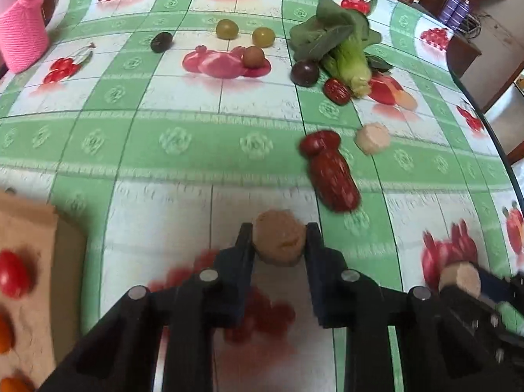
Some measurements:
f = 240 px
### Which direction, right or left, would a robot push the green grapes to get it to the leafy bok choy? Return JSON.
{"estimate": "right"}

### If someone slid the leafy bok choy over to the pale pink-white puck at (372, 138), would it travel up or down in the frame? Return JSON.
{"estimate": "down"}

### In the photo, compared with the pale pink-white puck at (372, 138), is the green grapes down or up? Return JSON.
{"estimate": "up"}

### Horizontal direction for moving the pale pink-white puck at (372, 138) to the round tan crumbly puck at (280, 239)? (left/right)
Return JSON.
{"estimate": "left"}

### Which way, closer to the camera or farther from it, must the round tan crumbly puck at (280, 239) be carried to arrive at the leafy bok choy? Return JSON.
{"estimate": "farther"}

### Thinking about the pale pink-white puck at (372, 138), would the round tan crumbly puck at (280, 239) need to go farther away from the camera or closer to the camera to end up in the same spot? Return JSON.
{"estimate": "farther"}

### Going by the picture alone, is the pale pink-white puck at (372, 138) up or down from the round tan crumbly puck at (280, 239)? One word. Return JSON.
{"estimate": "up"}

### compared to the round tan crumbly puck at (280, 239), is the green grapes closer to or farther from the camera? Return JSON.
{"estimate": "farther"}

